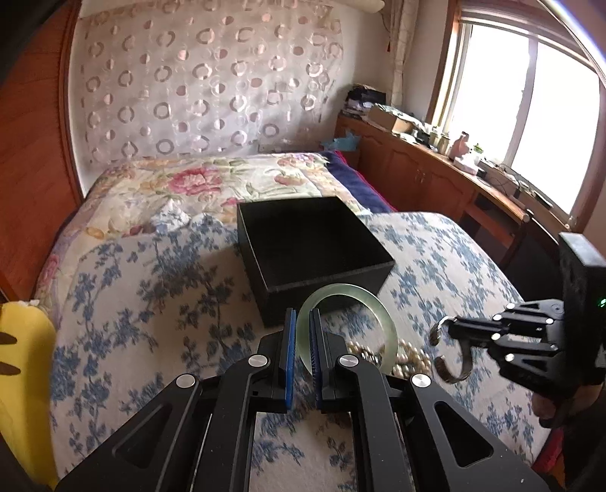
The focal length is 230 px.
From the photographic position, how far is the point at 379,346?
20.6 cm

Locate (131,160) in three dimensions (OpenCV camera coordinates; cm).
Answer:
(-146.9, -83.9, 147.7)

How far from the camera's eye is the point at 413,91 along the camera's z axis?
1527 mm

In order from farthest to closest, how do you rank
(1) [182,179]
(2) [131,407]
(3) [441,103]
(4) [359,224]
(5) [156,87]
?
(3) [441,103], (5) [156,87], (1) [182,179], (4) [359,224], (2) [131,407]

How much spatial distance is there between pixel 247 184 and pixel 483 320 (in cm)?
103.4

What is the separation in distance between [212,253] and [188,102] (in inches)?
73.33

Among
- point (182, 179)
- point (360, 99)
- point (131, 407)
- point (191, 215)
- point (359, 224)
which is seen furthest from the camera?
point (360, 99)

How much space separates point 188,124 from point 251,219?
186.9cm

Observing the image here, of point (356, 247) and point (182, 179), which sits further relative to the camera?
point (182, 179)

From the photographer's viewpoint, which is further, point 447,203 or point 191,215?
point 447,203

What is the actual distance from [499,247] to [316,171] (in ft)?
4.446

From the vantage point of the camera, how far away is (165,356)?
16.4cm

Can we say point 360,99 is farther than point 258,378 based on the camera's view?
Yes

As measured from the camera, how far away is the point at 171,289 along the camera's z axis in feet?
0.711

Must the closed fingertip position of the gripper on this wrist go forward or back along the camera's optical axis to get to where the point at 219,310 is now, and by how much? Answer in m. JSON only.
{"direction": "forward", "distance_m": 0.081}

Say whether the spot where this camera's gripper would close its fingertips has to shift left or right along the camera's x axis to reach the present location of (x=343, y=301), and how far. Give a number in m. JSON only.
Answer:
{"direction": "right", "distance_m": 0.040}

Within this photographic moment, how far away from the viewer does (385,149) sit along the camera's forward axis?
5.165 ft

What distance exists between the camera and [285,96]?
65.87 inches

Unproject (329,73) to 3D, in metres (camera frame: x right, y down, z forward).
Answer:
(0.246, -1.667, 1.621)

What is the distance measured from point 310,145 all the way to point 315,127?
0.628 feet

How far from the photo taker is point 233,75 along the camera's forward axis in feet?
4.551

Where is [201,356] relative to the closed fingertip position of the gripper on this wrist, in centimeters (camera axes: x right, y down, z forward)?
(-8.6, 5.0, 4.2)

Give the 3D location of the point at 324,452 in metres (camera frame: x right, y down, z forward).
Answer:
(0.016, 0.146, 0.129)

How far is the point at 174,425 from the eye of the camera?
1.74 inches

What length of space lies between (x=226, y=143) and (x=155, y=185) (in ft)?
3.581

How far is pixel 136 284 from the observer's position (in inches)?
8.32

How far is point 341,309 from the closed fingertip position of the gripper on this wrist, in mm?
112
